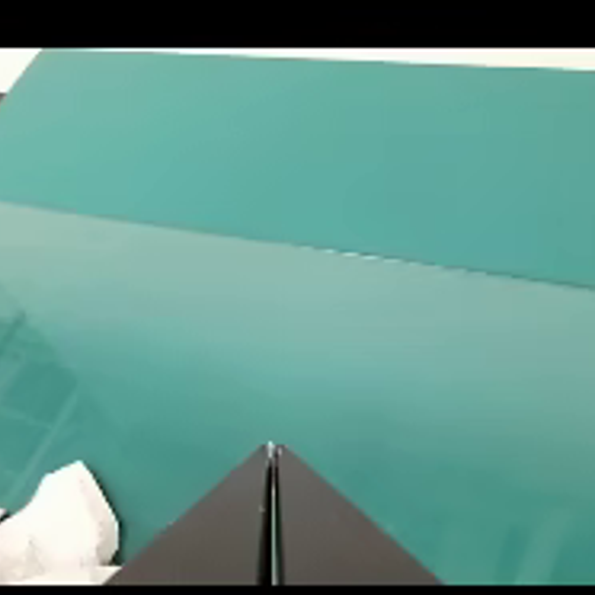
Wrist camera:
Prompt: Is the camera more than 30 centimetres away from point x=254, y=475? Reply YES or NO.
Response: NO

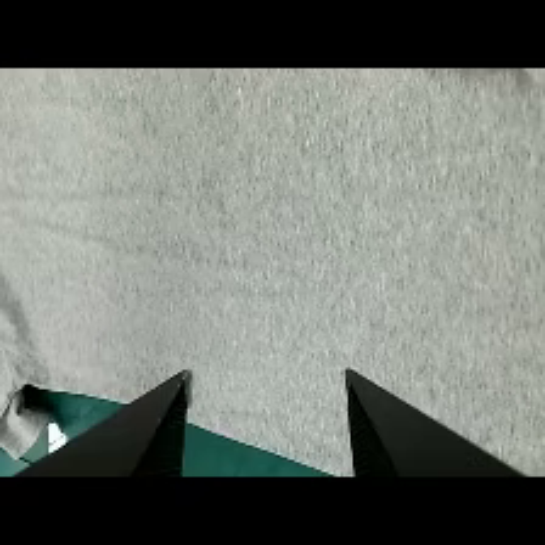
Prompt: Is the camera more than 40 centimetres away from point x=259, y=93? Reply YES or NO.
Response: NO

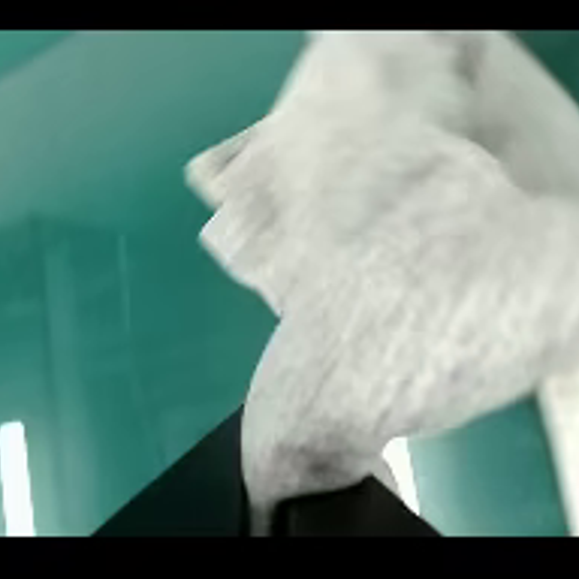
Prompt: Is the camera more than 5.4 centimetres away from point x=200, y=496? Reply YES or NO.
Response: YES

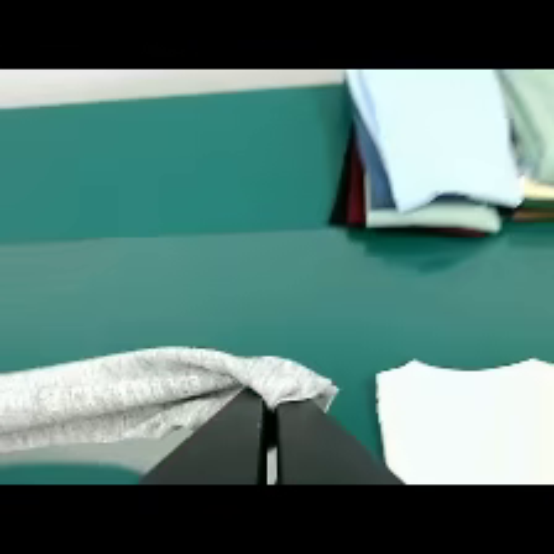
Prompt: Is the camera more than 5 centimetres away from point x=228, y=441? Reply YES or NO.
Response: YES

